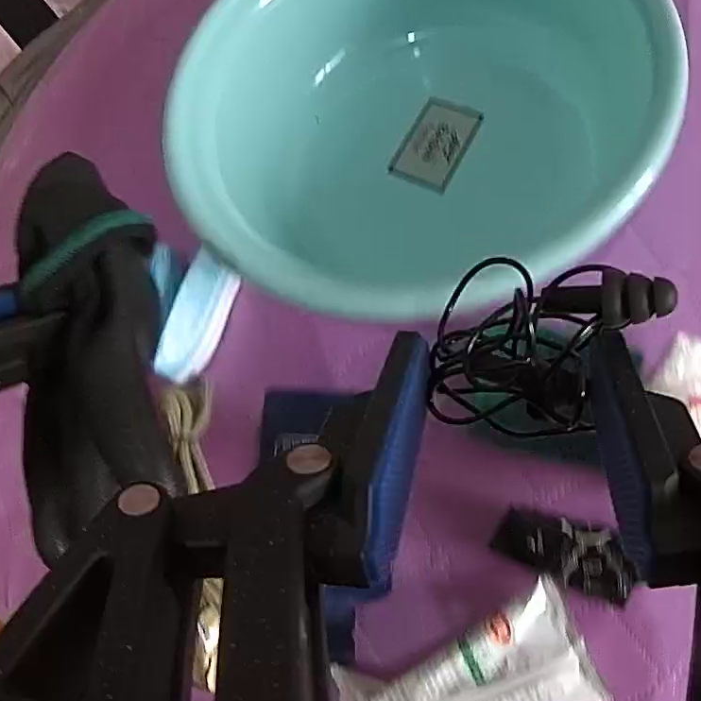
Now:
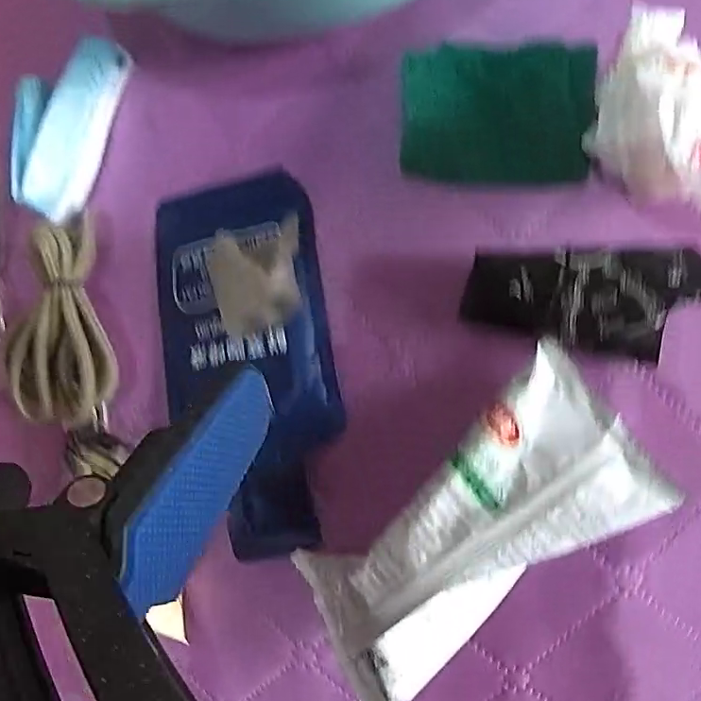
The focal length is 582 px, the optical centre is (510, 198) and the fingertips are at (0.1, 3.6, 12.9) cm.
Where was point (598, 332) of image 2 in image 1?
[584, 585]
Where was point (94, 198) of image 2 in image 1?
[212, 368]
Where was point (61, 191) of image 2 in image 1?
[186, 361]
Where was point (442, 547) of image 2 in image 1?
[439, 698]
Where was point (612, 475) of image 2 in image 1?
[567, 676]
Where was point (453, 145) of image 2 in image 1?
[508, 416]
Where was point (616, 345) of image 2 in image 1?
[596, 593]
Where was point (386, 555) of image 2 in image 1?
[400, 691]
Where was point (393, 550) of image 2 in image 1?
[405, 690]
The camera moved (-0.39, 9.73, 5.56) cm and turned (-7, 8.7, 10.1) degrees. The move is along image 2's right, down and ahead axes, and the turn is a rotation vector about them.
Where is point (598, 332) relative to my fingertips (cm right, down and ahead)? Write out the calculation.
Same point in image 1: (584, 585)
Lens distortion: too large to triangulate
Estimated depth ≈ 18.9 cm
Right of the camera = (x − centre x) × depth ÷ focal length = (598 − 510) × 18.9 ÷ 582 = 2.9 cm
Down from the camera = (y − centre y) × depth ÷ focal length = (332 − 198) × 18.9 ÷ 582 = 4.4 cm
Offset = (right, down, depth) − fingertips = (2.9, 4.4, 18.9) − (0.1, 3.6, 12.9) = (2.8, 0.8, 6.0) cm
Would closing now pinch that exact spot? no
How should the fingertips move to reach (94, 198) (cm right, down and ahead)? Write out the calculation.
Same point in image 1: (212, 368)
Lens distortion: too large to triangulate
Estimated depth ≈ 23.0 cm
Right of the camera ≈ -20.2 cm
Down from the camera ≈ 0.0 cm
Offset = (right, down, depth) − fingertips = (-20.2, 0.0, 23.0) − (0.1, 3.6, 12.9) = (-20.3, -3.6, 10.1) cm
Would closing now pinch that exact spot? no
